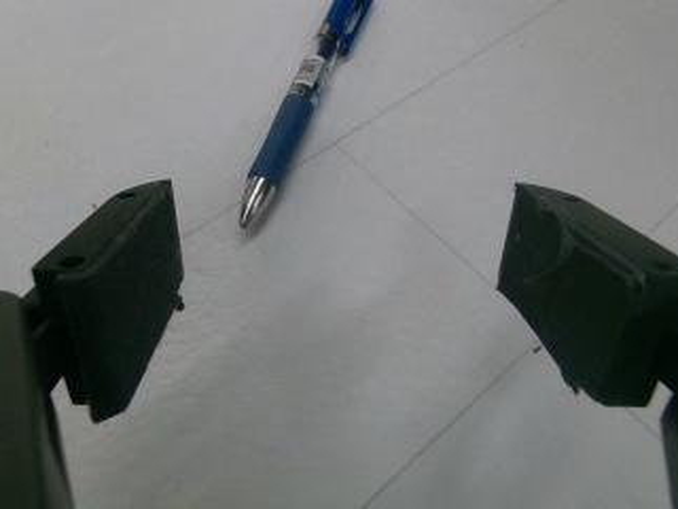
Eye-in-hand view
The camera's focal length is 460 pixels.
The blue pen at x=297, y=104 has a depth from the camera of 161mm.
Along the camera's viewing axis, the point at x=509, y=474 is 116mm out.
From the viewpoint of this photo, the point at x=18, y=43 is 191mm away.
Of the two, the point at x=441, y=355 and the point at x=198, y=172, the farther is the point at x=198, y=172.
